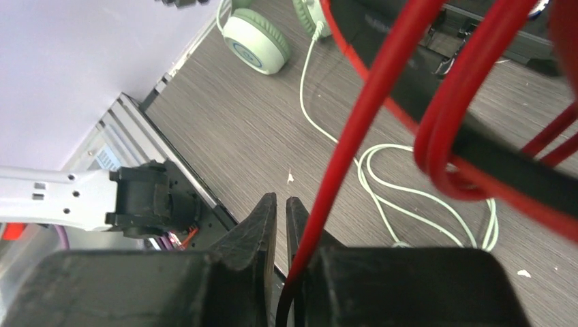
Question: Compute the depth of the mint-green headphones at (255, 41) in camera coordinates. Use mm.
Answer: 390 mm

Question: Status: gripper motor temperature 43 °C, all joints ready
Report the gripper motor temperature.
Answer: 43 °C

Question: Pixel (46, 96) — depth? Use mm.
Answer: 515 mm

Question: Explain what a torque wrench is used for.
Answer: It is used to tighten a bolt or nut to a specific torque.

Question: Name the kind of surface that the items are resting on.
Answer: A grey wood-grain surface

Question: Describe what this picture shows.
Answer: A black gripper is seen over a grey wood-grain surface with pale green headphones and their cable, while a red cord and a dark band fill the near foreground and part of a white robot arm shows at the left.

